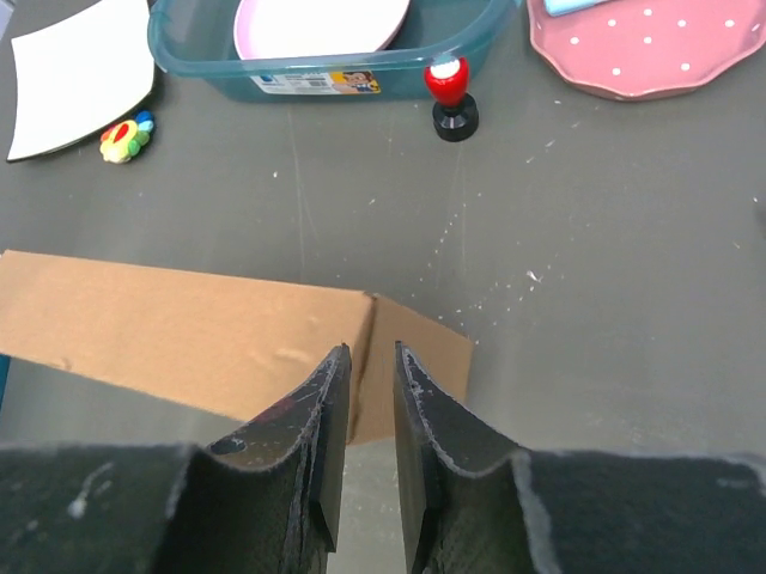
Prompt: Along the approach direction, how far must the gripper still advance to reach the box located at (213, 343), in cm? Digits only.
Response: 3.2

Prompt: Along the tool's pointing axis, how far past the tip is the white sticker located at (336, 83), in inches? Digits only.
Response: 13.5

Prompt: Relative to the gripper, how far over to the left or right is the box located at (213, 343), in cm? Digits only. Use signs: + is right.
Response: -6.9

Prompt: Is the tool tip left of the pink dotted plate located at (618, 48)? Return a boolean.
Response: True

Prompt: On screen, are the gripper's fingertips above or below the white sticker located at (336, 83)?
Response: Below

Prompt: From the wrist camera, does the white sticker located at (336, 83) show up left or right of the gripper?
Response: left

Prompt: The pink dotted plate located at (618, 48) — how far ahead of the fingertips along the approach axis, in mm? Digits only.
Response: 340

